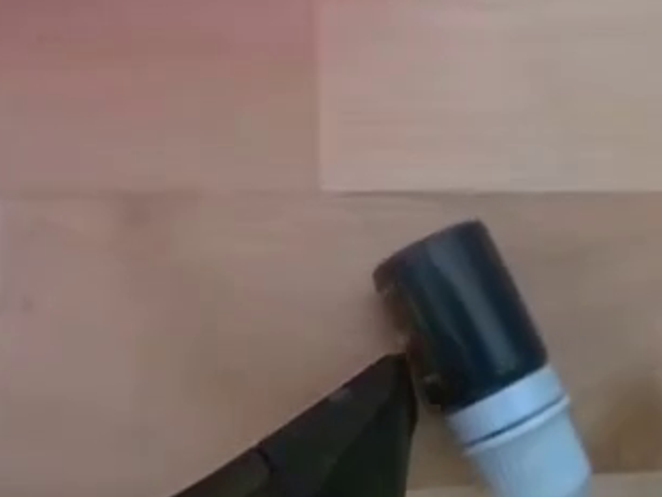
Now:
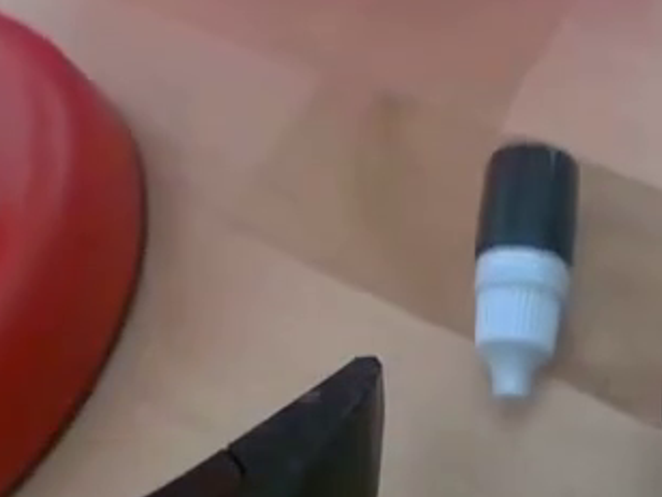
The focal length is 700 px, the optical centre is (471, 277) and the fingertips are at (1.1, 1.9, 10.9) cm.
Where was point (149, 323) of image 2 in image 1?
out of view
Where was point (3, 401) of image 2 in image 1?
out of view
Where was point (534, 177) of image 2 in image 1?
[462, 281]
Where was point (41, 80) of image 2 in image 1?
out of view
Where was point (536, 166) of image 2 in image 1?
[453, 264]
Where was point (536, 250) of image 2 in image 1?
[524, 377]
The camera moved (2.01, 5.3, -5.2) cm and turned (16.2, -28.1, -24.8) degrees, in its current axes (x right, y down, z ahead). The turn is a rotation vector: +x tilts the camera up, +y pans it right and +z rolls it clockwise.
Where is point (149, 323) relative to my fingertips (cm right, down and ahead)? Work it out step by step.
Same point in image 1: out of view, so can't triangulate
Depth by eye: about 15.3 cm
Right of the camera = (x - centre x) * depth / focal length = (149 - 471) * 15.3 / 700 = -7.0 cm
Down from the camera = (y - centre y) * depth / focal length = (323 - 277) * 15.3 / 700 = 1.0 cm
From the fingertips = (right, down, depth) - fingertips = (-7.0, 1.0, 15.3) - (1.1, 1.9, 10.9) = (-8.1, -0.9, 4.4) cm
Between the fingers? no
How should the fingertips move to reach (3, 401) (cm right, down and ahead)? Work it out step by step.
Same point in image 1: out of view, so can't triangulate
Depth by eye: about 13.1 cm
Right of the camera = (x - centre x) * depth / focal length = (3 - 471) * 13.1 / 700 = -8.8 cm
Down from the camera = (y - centre y) * depth / focal length = (401 - 277) * 13.1 / 700 = 2.3 cm
From the fingertips = (right, down, depth) - fingertips = (-8.8, 2.3, 13.1) - (1.1, 1.9, 10.9) = (-9.9, 0.4, 2.2) cm
Between the fingers? no
